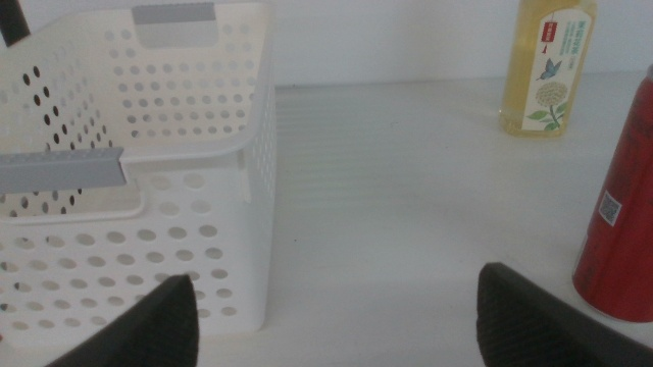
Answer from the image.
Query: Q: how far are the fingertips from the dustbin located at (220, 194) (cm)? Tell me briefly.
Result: The Euclidean distance from the gripper fingertips to the dustbin located at (220, 194) is 11.8 centimeters.
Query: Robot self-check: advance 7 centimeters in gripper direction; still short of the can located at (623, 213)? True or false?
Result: True.
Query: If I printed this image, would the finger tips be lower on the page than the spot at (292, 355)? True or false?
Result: False.
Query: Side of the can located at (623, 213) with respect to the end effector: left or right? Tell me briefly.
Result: To line up with the can located at (623, 213), the gripper must shift right.
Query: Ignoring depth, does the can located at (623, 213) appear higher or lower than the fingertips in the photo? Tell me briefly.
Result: In the photo, the can located at (623, 213) appears higher than the fingertips.
